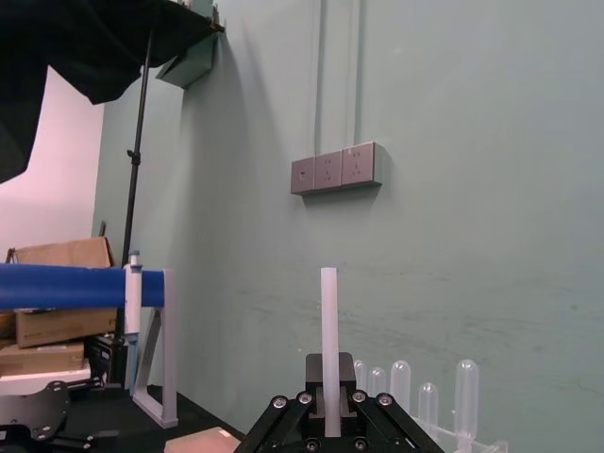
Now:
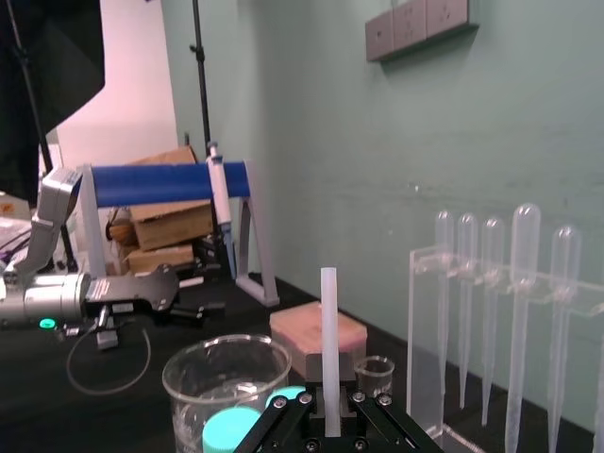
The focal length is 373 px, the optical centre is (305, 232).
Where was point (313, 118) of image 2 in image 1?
[237, 232]
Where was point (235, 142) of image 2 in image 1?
[155, 244]
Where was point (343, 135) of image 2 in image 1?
[263, 252]
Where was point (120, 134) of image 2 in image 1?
[26, 214]
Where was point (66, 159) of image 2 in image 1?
out of view
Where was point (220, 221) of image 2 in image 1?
[127, 331]
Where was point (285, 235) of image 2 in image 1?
[193, 343]
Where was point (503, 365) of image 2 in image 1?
out of view
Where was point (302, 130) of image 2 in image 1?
[225, 241]
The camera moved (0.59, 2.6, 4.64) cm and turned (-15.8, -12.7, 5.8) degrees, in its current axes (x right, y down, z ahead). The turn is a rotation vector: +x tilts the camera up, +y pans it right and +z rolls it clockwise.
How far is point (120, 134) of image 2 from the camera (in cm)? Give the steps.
Match in image 1: (26, 214)
Lens distortion: small
With the camera's turn undone = (26, 214) rotated by (15.8, 12.7, -5.8) degrees = (125, 138)
Shift in x = 125 - 120 = 5 px, too small to triangulate
Depth by eye ≈ 236.1 cm
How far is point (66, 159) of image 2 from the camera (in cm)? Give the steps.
Match in image 1: out of view, so can't triangulate
Depth by eye ≈ 224.3 cm
